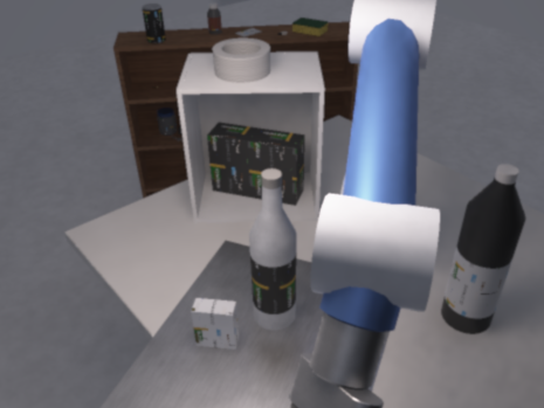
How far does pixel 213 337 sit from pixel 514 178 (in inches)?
20.98

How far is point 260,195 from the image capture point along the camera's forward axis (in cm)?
123.2

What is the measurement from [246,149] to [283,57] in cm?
20.9

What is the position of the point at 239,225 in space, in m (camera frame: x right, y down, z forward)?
(-0.072, 0.046, 1.177)

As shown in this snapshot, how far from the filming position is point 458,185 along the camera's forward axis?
128.6 cm

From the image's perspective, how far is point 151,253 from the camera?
3.632ft

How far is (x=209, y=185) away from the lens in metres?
1.290

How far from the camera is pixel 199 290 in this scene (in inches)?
40.02

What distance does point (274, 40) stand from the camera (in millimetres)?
1922

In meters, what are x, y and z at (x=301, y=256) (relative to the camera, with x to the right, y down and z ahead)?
(0.060, 0.108, 1.089)

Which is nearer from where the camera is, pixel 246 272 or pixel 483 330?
pixel 483 330

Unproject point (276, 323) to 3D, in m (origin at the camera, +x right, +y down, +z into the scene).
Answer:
(0.008, 0.207, 0.923)

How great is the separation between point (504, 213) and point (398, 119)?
281 millimetres

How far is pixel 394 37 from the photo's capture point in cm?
70.8

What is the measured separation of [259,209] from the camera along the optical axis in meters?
1.206

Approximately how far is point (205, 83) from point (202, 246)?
33.3 centimetres

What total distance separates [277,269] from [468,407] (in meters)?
0.359

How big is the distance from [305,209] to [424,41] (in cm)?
54.4

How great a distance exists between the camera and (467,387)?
83.1cm
